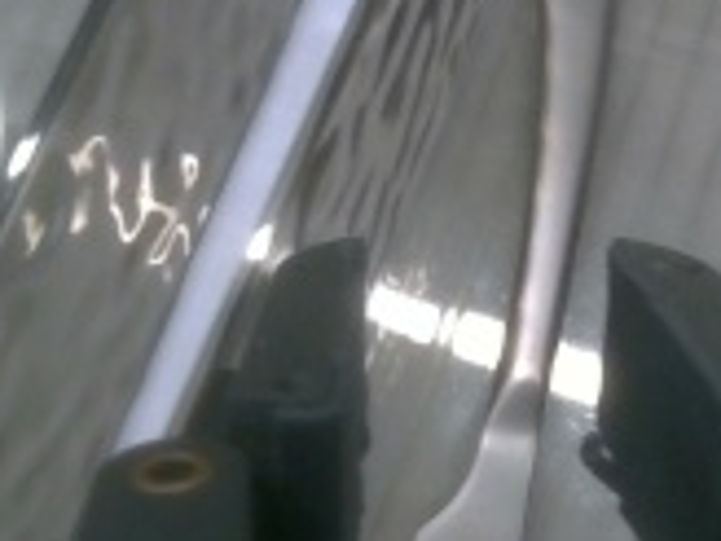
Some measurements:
The nearer to the camera, of pixel x=415, y=292 and pixel x=50, y=376, is pixel x=50, y=376.
The distance from the camera to the silver metal utensil located at x=520, y=362 is 196 millimeters.
In camera coordinates, pixel x=411, y=481 has a depth of 192 millimeters.
Pixel x=323, y=164 lies at roughly 142 millimeters from the camera.
Pixel x=551, y=450 lies at roughly 191 millimeters from the camera.
The distance between the lens and pixel x=217, y=112 is 199 millimeters.
From where the picture was taken, pixel x=336, y=129 is about 142 millimeters away.
